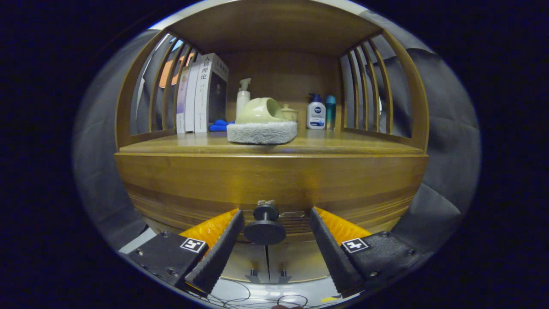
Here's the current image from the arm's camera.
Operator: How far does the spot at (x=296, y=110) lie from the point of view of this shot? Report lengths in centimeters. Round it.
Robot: Around 54 cm
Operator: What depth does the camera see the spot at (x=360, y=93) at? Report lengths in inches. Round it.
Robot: Around 13 in
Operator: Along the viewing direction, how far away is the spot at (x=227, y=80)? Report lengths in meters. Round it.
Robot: Around 0.40 m
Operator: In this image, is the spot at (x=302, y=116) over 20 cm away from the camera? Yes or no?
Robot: Yes
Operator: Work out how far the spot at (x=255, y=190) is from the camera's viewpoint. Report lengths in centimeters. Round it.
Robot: Around 14 cm
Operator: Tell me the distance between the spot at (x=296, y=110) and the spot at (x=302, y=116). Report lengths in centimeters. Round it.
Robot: Around 4 cm
